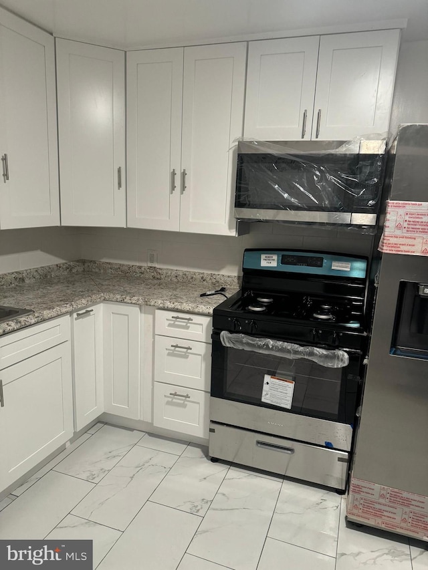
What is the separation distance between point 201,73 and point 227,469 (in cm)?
218

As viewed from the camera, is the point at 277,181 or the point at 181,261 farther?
the point at 181,261

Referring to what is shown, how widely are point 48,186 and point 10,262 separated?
54cm

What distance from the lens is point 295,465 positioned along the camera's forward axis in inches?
81.7

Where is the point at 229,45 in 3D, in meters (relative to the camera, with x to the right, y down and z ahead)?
(0.08, -1.27, 2.13)

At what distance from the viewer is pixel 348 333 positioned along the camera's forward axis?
6.00 feet

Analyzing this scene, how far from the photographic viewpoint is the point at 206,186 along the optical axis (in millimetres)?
2320

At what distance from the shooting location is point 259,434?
2.11 metres

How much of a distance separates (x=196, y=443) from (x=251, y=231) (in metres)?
1.34

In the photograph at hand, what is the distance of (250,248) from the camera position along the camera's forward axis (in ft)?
8.27

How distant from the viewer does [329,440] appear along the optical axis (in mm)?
1980

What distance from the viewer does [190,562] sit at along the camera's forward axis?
163 cm

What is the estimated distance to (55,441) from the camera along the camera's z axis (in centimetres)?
213

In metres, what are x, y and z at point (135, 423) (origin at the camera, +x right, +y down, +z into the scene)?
(-0.49, 0.87, 2.52)

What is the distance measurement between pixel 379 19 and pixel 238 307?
151 centimetres

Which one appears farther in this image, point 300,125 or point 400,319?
point 300,125

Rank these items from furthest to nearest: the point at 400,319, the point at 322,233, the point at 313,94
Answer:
the point at 322,233 → the point at 313,94 → the point at 400,319

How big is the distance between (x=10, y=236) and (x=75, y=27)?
1.23m

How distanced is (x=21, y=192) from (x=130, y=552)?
1820 millimetres

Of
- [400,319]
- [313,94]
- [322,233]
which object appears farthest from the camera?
[322,233]

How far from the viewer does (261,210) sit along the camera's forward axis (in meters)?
2.14

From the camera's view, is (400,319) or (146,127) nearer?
(400,319)

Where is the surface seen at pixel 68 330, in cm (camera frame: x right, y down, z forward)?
(-77, 24, 213)
